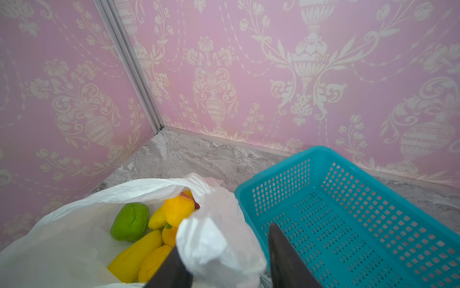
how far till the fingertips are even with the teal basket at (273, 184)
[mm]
approximately 222 millimetres
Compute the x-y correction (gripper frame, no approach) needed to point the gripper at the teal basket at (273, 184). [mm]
right by 100 millimetres; down by 160 millimetres
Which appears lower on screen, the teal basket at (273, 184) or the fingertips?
the fingertips
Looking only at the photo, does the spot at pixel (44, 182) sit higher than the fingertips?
yes
